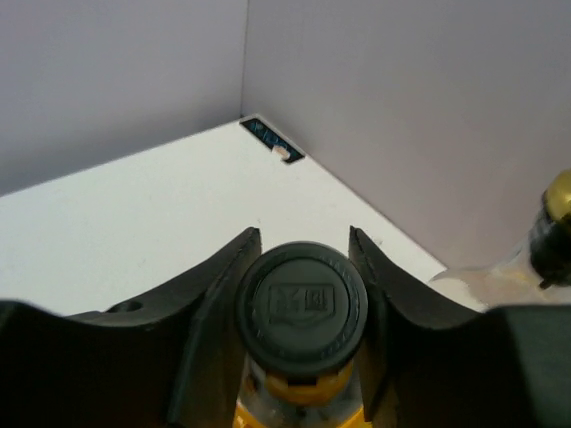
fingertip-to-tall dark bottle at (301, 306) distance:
2 inches
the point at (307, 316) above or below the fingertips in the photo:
below
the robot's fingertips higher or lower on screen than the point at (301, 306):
higher
